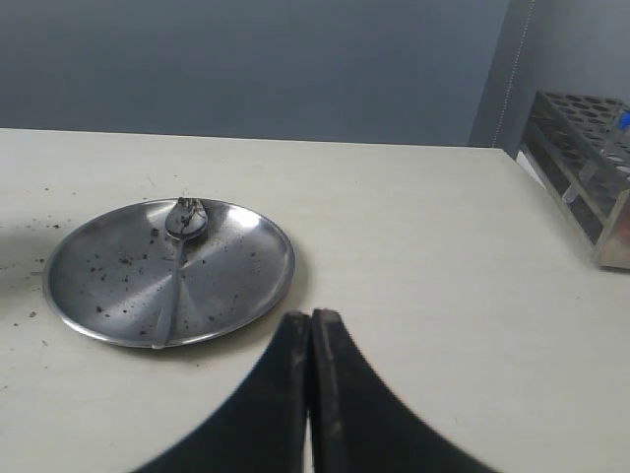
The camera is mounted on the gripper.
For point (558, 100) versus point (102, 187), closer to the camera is point (102, 187).
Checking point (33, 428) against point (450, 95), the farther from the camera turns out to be point (450, 95).
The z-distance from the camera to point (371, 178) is 60.4 centimeters.
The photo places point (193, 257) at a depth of 43.8 centimeters.
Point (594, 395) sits 34.7 centimeters from the camera.
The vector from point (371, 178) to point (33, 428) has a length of 43.0 centimeters.
